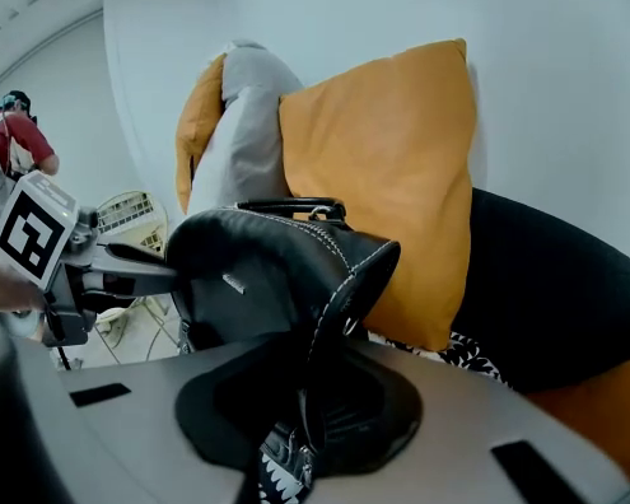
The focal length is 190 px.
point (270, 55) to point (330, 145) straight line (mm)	369
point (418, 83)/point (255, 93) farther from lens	point (255, 93)
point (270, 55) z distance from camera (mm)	353
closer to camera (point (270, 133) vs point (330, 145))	point (330, 145)
